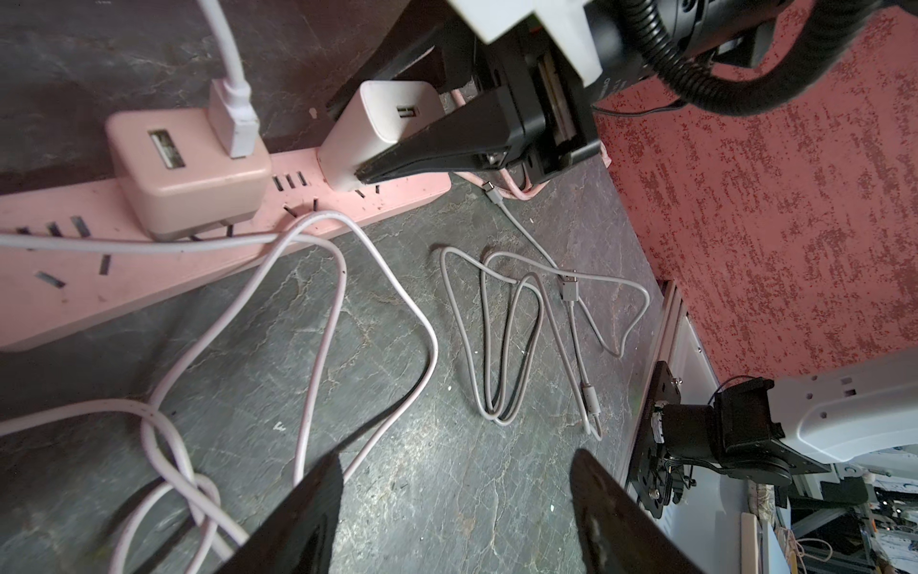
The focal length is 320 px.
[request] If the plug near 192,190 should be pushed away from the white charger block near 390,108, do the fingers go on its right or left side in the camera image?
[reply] right
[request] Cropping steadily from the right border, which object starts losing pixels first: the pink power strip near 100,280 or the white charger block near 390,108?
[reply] the white charger block
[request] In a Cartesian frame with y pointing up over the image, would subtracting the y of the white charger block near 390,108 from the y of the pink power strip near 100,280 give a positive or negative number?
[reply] negative
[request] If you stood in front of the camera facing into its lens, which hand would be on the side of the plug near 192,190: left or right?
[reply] right
